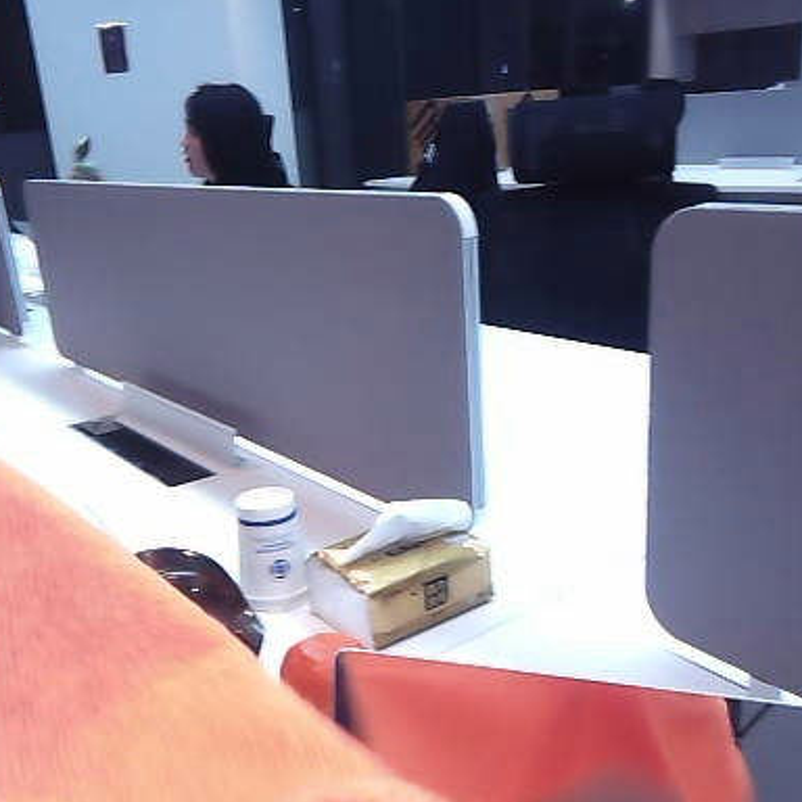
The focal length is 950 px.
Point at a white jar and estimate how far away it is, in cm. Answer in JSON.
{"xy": [272, 583], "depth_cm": 85.4}
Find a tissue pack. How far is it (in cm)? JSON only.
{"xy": [397, 590], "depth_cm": 77.7}
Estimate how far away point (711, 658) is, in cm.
73.7
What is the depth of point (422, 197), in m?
0.830
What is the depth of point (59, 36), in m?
4.474
